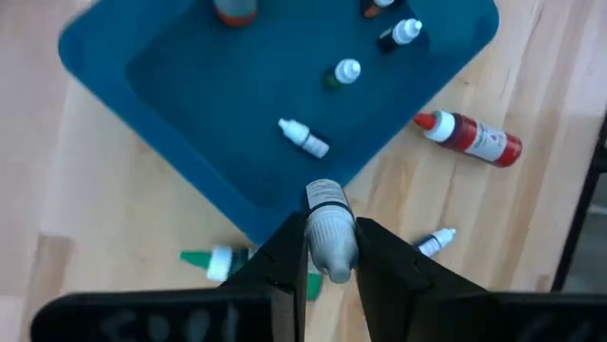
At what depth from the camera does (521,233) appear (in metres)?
0.357

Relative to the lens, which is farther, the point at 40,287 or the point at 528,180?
the point at 528,180

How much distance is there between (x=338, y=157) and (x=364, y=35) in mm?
113

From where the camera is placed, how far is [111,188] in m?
0.245

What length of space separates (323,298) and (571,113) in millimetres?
350

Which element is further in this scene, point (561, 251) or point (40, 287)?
point (561, 251)

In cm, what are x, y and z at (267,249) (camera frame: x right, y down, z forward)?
(-0.9, 1.8, 7.5)

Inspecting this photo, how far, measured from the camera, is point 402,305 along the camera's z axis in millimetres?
69

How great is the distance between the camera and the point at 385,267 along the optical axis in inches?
3.04

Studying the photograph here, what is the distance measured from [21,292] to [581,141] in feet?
1.898

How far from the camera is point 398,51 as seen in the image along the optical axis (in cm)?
28.8

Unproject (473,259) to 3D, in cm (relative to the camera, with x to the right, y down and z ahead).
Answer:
(19.0, 9.7, 34.5)

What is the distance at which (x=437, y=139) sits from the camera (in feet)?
0.935

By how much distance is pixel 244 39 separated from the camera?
253mm

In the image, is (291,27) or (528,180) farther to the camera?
(528,180)

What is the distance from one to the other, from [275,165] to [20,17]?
21.1cm

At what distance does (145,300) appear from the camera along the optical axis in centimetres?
3.5

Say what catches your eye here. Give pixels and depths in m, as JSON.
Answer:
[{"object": "small pale bottle", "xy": [326, 228], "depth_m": 0.095}]
